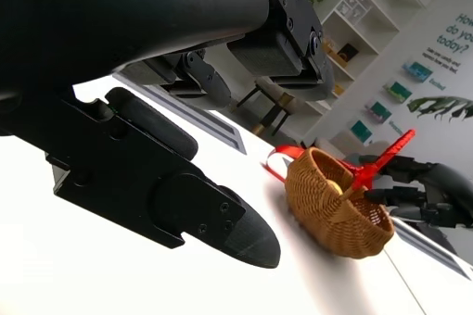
(1) What is the length of the wicker basket @ 351,226 at its widest or tallest, whichever is longer? Report lengths in millimetres.
Solution: ~173 mm
(2) From this vantage point, how far off is the wicker basket @ 351,226? Report lengths in millimetres.
Solution: ~487 mm
